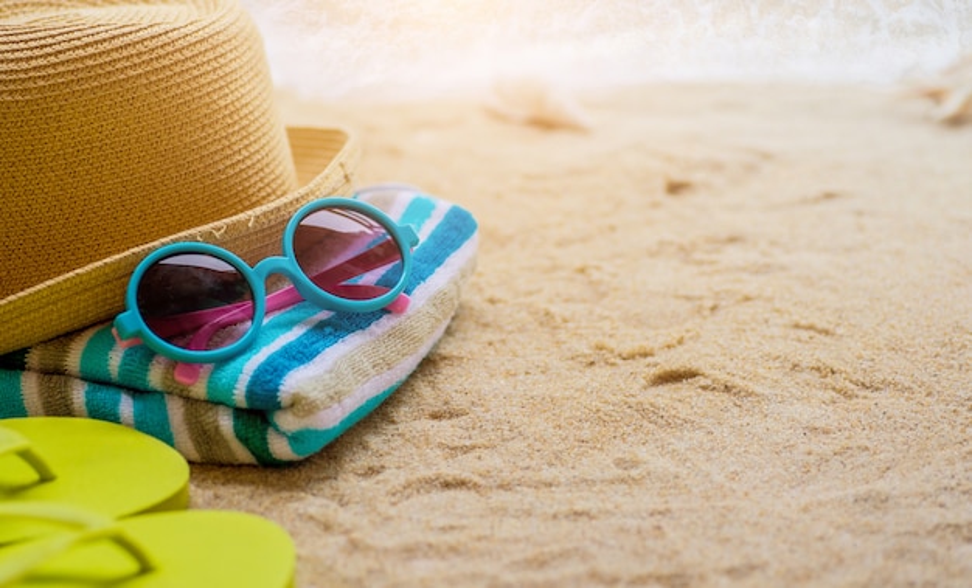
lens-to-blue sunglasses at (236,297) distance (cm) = 58.6
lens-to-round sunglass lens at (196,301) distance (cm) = 58.1
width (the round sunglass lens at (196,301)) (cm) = 4.9
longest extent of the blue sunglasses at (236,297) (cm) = 13.3
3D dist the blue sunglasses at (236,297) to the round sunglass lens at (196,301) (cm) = 1.7
